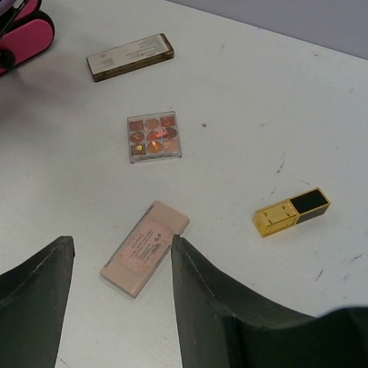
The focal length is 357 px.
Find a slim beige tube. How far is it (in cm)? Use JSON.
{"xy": [130, 56], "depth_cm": 54.0}
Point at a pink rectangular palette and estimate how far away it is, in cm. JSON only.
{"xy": [144, 249], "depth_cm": 37.8}
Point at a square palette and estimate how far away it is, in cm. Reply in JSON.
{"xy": [154, 136], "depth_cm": 46.0}
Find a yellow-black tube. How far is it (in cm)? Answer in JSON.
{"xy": [291, 212], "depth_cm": 36.4}
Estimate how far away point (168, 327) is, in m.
0.344
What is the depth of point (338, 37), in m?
0.494
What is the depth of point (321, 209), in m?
0.368
